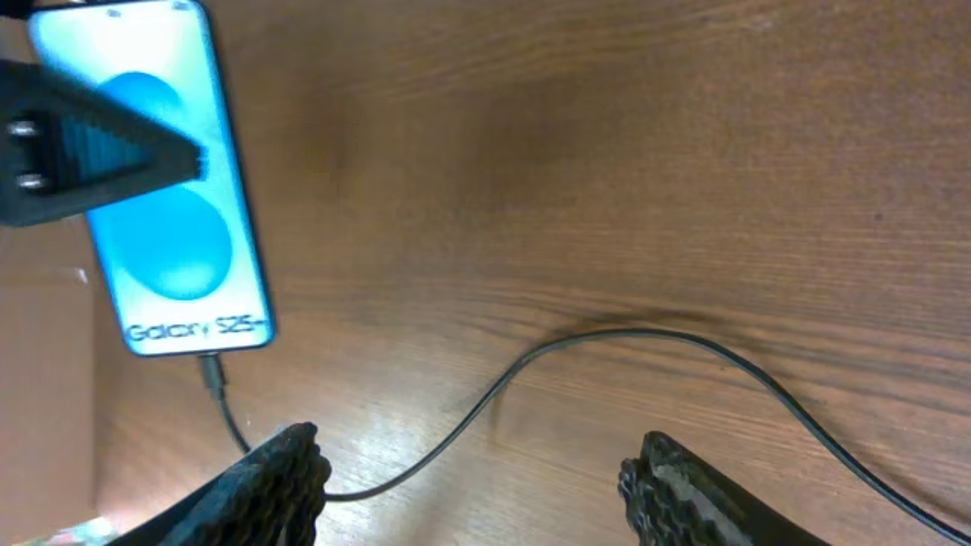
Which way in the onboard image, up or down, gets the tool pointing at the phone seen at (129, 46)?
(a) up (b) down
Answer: a
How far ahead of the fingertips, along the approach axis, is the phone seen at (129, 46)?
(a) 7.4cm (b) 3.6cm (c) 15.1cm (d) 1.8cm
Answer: c
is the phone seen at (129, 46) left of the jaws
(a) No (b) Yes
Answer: b
